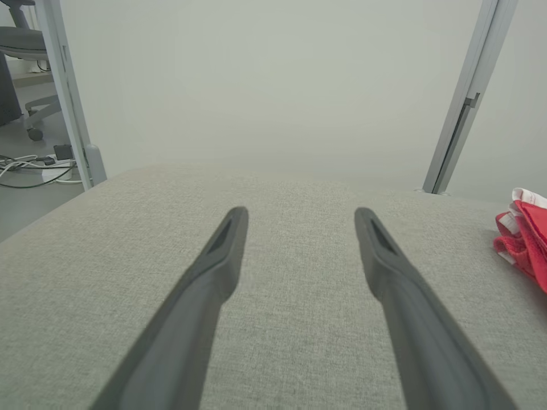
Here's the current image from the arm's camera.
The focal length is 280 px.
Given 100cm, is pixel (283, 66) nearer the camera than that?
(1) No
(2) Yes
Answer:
(2) Yes
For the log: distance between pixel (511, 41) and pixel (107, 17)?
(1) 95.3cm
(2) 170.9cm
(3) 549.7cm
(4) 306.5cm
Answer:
(1) 95.3cm
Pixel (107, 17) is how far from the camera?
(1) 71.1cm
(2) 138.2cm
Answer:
(1) 71.1cm
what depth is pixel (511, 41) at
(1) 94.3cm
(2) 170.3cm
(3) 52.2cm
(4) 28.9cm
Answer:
(3) 52.2cm
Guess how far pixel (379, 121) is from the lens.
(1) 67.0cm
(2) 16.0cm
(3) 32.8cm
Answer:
(1) 67.0cm
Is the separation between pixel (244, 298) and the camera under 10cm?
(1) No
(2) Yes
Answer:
(1) No
